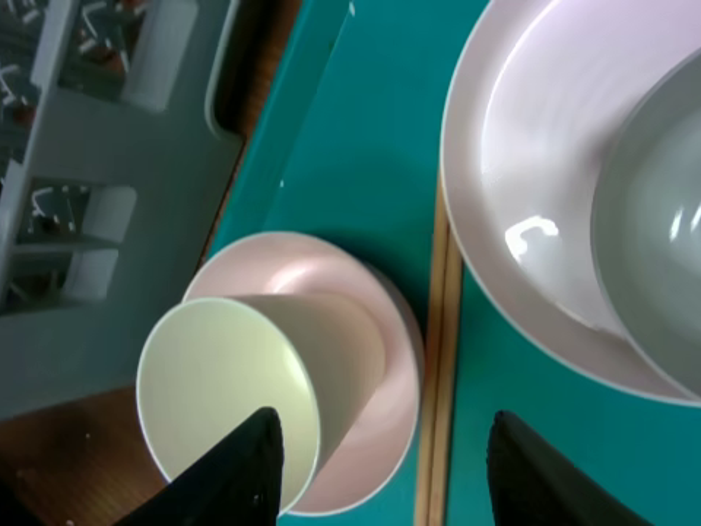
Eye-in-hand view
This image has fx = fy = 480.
How far does point (x=652, y=105) lie from the point of view of this shot? Reply in plain English. Point (x=652, y=105) is at a depth of 0.151m.
please estimate depth for point (x=94, y=208)
Reply in plain English. Point (x=94, y=208) is at a depth of 0.213m.
Given point (x=311, y=352) and point (x=177, y=203), return the one farther from the camera. Reply in plain English. Checking point (x=311, y=352) against point (x=177, y=203), the farther from the camera turns out to be point (x=177, y=203).
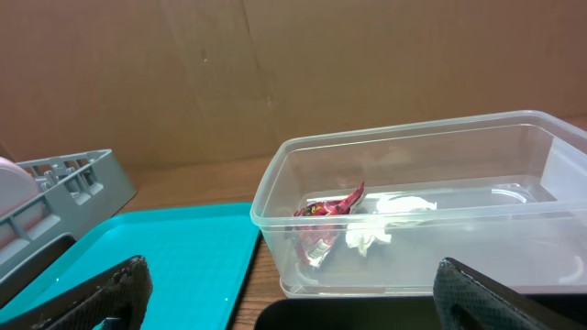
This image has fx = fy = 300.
How far does point (x=323, y=56) lie from the point of view of this shot? Reply in plain English. Point (x=323, y=56) is at a depth of 0.548m.
please estimate depth for point (x=272, y=85)
Reply in plain English. Point (x=272, y=85) is at a depth of 0.588m.
Given point (x=312, y=165) and point (x=468, y=261), return the one farther from the camera. Reply in plain English. Checking point (x=312, y=165) against point (x=468, y=261), the farther from the camera turns out to be point (x=312, y=165).
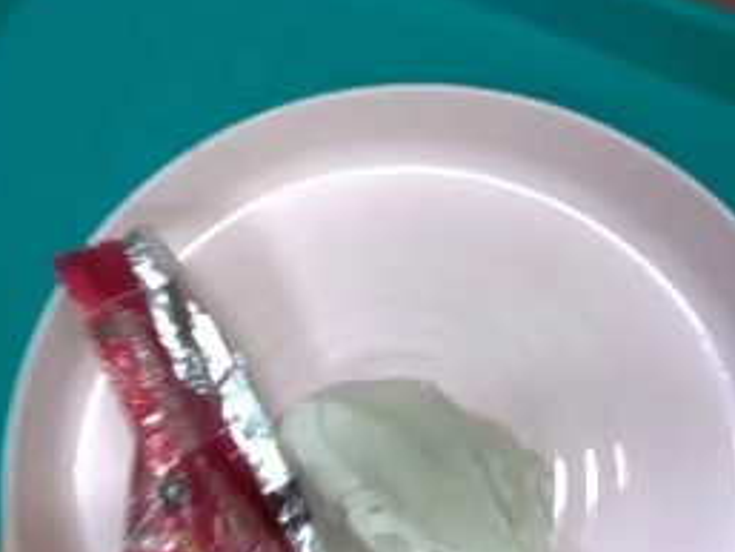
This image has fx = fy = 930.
How far does point (x=318, y=519) lie from the point of view of this shot? Reply in plain English. Point (x=318, y=519) is at a depth of 0.218m.
please estimate depth for point (x=67, y=296)
Reply in plain English. Point (x=67, y=296) is at a depth of 0.223m.
Given point (x=301, y=107) and point (x=141, y=524), return the one farther from the camera. Reply in plain English. Checking point (x=301, y=107) against point (x=141, y=524), the farther from the camera turns out to be point (x=301, y=107).
